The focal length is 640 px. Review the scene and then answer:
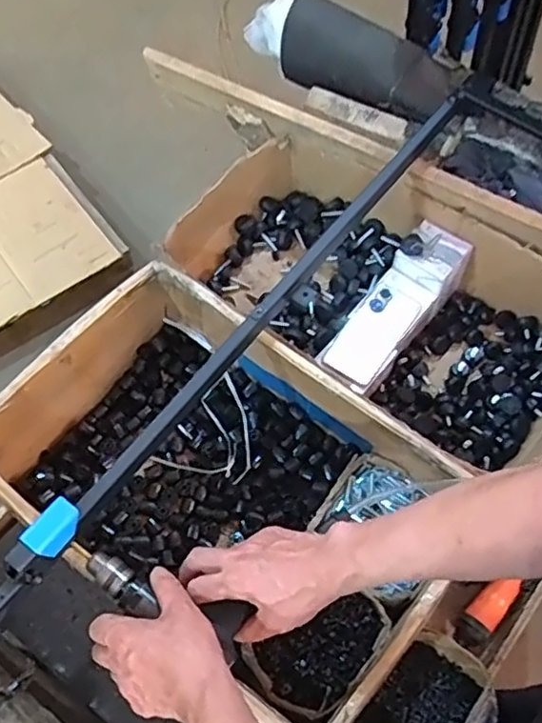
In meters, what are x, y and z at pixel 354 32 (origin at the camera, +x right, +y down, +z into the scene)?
(0.131, -0.501, 1.053)

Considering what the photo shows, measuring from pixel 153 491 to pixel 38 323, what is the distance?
104.8 centimetres

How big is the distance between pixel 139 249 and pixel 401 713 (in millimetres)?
1448

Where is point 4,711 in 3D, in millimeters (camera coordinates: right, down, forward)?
(-251, 329, 573)

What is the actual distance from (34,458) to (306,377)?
382 mm

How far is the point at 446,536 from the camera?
0.50m

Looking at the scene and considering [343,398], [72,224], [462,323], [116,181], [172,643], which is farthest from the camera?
[116,181]

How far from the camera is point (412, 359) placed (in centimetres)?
94.8

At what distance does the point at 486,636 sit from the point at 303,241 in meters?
0.66

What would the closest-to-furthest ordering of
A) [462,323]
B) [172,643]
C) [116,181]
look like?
[172,643] → [462,323] → [116,181]

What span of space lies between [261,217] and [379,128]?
231 millimetres

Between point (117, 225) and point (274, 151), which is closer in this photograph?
point (274, 151)

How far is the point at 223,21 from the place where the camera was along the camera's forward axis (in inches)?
99.73

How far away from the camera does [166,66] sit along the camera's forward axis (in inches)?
41.47

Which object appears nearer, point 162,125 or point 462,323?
point 462,323

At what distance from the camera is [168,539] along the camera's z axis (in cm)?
81.6

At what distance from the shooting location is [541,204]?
896 mm

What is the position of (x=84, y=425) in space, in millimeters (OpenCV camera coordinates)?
(-253, 90, 870)

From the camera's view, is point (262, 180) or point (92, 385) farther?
point (262, 180)

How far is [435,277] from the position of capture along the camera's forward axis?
931 millimetres

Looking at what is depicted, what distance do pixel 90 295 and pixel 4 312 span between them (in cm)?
22.8

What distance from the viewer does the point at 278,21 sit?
44.59 inches

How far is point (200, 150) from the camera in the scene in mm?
2194
